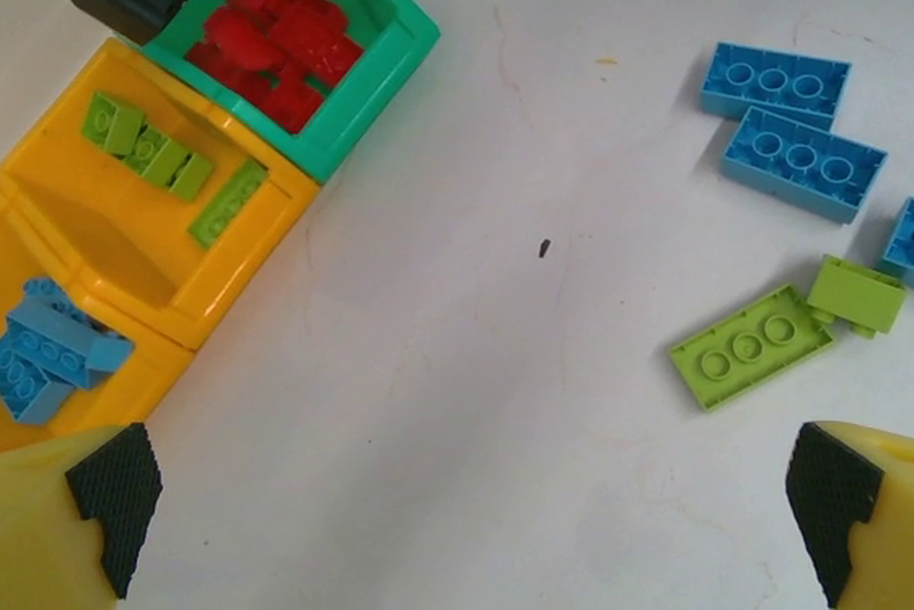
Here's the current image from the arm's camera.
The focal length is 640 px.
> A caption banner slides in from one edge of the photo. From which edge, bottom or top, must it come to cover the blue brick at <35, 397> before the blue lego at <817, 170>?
Bottom
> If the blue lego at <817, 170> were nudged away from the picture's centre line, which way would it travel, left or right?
Right
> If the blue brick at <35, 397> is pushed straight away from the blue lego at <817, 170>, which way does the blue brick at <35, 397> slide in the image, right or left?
Left
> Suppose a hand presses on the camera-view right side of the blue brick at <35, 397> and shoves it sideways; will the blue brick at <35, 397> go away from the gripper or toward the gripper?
Away from the gripper
